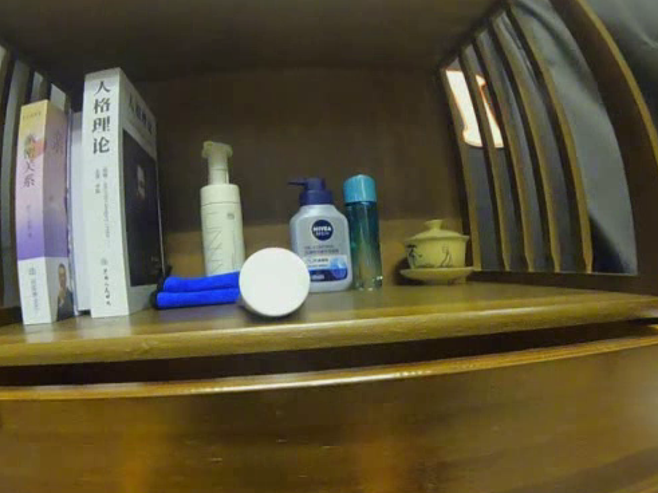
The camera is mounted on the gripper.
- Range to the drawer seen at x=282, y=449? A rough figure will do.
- 13 cm
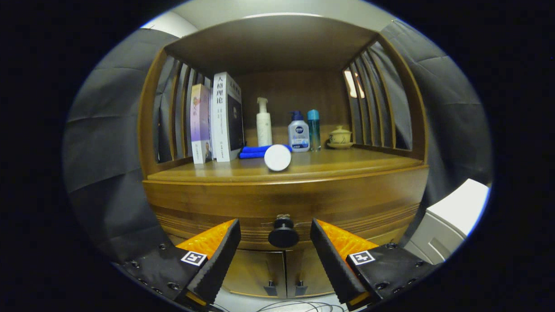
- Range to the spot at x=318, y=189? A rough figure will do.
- 18 cm
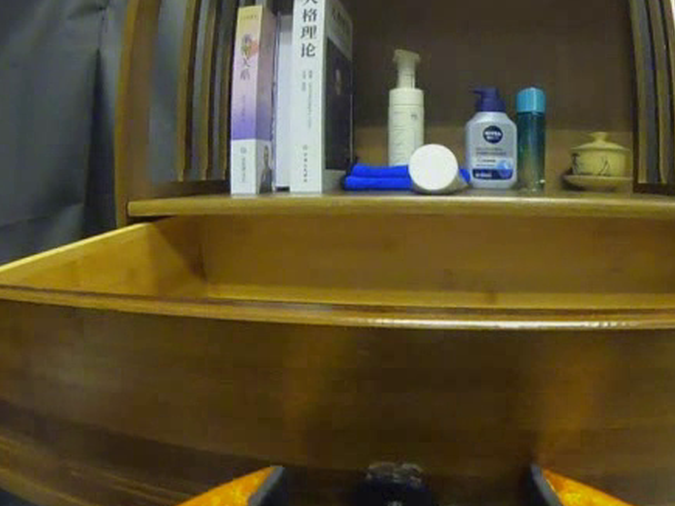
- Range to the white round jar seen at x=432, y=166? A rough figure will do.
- 37 cm
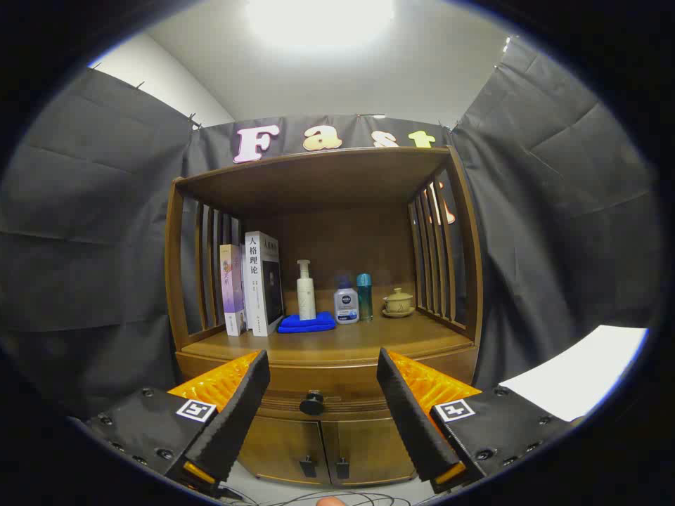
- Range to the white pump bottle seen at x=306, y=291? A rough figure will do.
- 58 cm
